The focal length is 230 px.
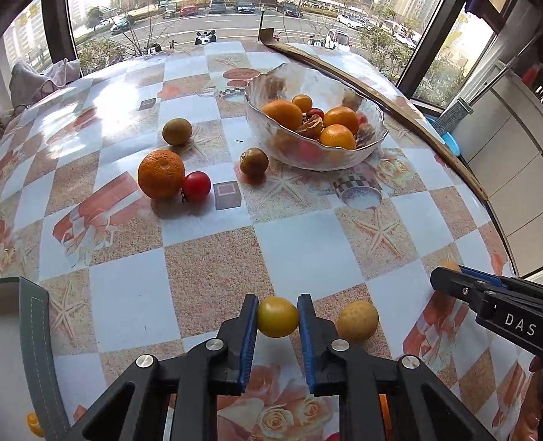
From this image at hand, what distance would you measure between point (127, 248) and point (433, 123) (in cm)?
164.6

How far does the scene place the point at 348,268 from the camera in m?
0.159

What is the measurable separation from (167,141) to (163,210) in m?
0.069

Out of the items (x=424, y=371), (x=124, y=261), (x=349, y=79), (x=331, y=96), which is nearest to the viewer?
(x=424, y=371)

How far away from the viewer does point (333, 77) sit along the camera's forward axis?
1.005ft

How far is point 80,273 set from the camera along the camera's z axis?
5.03 inches

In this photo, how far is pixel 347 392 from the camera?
4.9 cm

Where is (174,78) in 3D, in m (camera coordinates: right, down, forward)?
(-0.136, -0.202, 0.259)

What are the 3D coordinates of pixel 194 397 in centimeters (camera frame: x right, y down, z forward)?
(-2.1, 4.7, 4.6)

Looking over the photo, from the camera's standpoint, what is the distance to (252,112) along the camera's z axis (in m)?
0.158

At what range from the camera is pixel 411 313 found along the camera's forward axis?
146 millimetres

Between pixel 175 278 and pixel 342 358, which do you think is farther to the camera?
pixel 175 278

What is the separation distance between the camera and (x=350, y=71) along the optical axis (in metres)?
0.331

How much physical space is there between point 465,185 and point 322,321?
0.304 metres

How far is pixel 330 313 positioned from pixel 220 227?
9.7cm

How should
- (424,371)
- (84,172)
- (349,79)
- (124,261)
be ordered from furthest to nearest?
(349,79) > (84,172) > (124,261) > (424,371)

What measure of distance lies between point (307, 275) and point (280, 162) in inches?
3.97

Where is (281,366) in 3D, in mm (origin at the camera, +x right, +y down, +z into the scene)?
(6, 89, 121)

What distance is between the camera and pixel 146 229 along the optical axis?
0.153 metres

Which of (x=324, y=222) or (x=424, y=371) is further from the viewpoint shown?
(x=324, y=222)

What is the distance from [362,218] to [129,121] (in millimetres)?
262

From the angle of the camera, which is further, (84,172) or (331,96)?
(331,96)

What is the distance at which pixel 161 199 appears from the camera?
166mm
